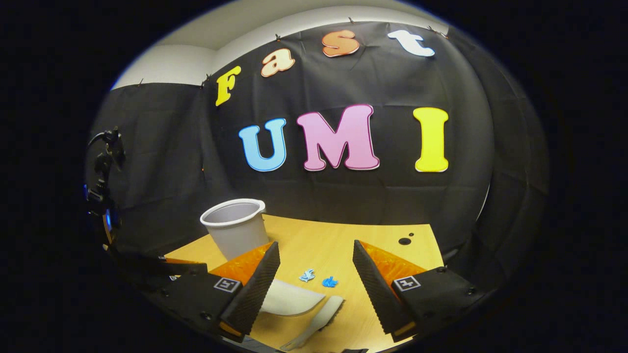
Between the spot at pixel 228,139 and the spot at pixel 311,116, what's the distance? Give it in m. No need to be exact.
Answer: 0.69 m
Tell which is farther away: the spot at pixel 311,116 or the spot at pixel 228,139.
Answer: the spot at pixel 228,139
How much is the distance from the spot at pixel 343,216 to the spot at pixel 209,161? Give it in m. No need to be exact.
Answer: 1.14 m
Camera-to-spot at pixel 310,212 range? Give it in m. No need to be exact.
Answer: 0.87 m
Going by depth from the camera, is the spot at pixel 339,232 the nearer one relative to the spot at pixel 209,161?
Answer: yes
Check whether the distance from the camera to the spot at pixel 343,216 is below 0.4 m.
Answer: no
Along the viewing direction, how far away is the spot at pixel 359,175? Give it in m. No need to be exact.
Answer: 0.69 m
